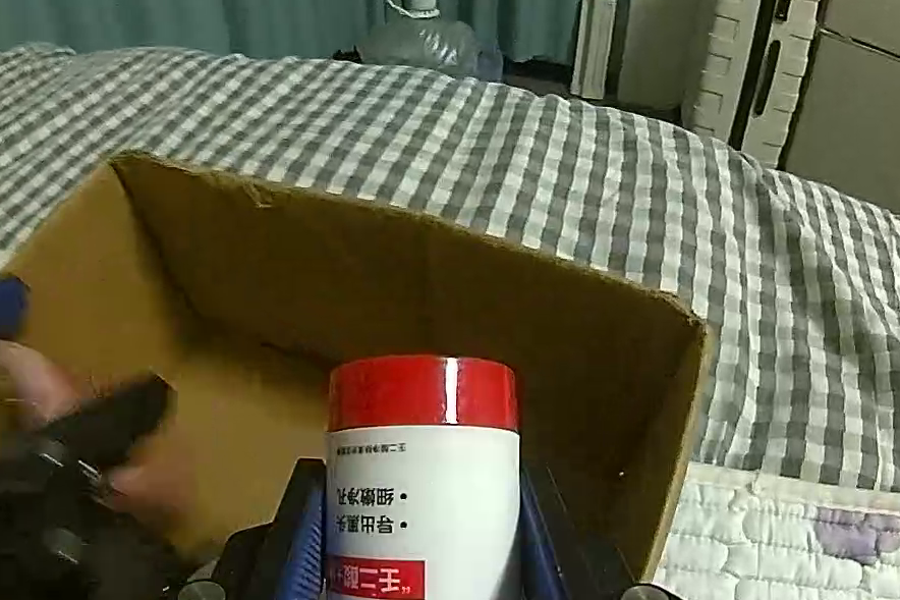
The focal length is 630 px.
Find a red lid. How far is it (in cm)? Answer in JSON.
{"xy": [398, 388], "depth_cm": 9.4}
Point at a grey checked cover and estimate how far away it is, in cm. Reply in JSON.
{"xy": [884, 356], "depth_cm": 23.9}
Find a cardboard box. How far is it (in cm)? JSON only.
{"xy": [233, 287], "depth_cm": 24.7}
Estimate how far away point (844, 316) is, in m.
0.263
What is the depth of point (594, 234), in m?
0.311
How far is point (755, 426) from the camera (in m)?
0.243
